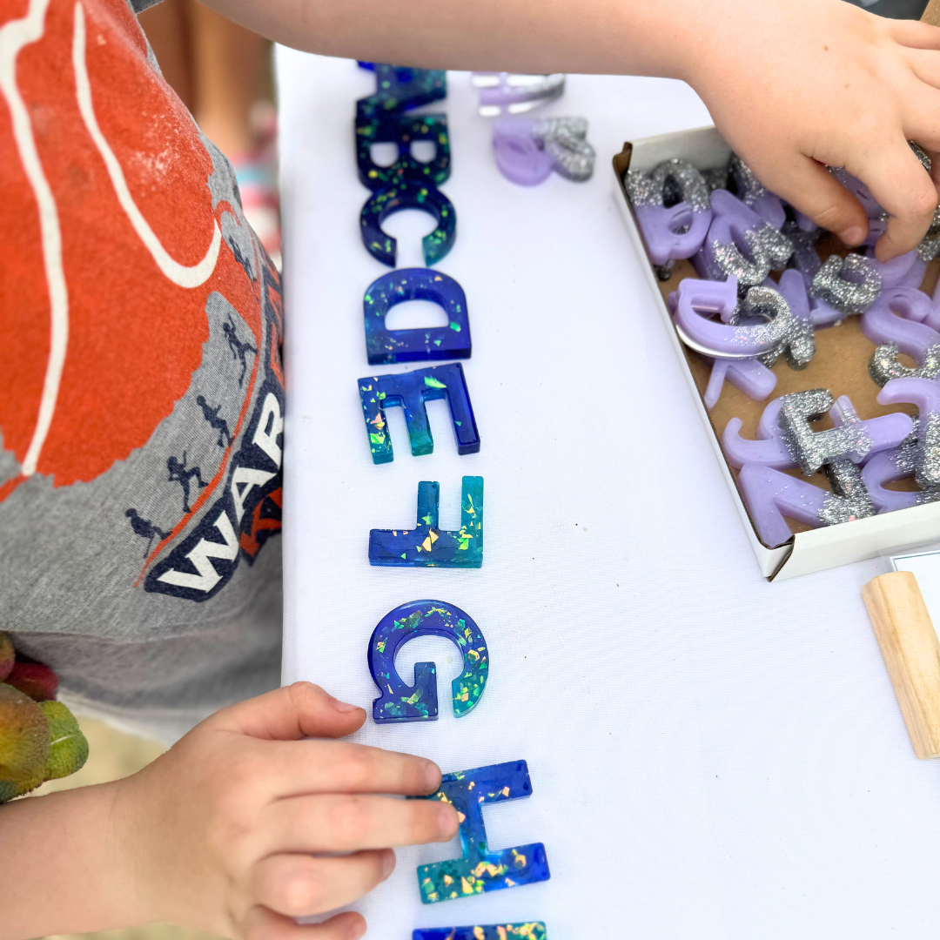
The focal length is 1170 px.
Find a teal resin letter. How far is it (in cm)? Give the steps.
Position in the image: (433, 537)
Opposite edges: (368, 561), (482, 513)
Size in the image = √((482 - 368)² + (561 - 513)²) = 124 px
Actual size ≈ 4.0 cm
Depth = focal length · actual size / size in the image = 1170 · 4.0 / 124 = 37.7 cm
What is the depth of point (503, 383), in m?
0.415
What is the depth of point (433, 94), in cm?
48.2
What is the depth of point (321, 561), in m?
0.382
